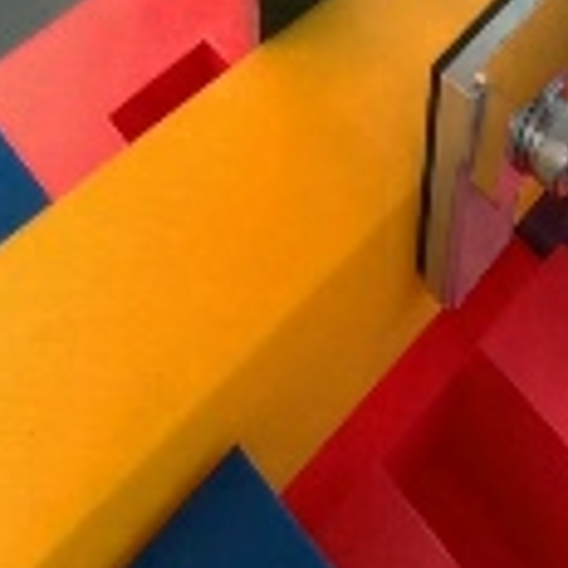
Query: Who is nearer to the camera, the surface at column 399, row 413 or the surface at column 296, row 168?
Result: the surface at column 296, row 168
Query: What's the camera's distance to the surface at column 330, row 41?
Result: approx. 14.0 centimeters
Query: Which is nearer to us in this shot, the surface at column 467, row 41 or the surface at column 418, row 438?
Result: the surface at column 467, row 41
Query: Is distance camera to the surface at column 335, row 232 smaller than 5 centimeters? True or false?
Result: false
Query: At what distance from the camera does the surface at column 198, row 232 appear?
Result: approx. 11.6 centimeters
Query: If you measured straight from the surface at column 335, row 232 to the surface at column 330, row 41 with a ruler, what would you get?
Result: approx. 3.5 centimeters
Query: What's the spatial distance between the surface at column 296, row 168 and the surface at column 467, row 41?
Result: approx. 3.1 centimeters
